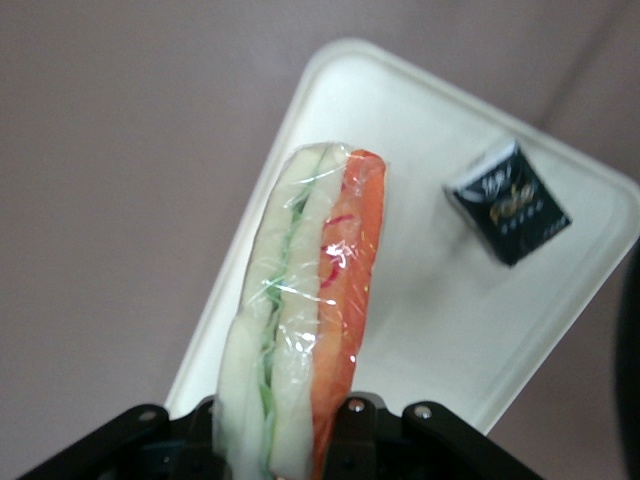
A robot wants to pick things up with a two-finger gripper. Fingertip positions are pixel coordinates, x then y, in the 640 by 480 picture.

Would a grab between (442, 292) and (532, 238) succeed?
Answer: No

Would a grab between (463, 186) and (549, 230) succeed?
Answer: No

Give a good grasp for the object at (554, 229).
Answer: [[457, 232], [548, 170]]

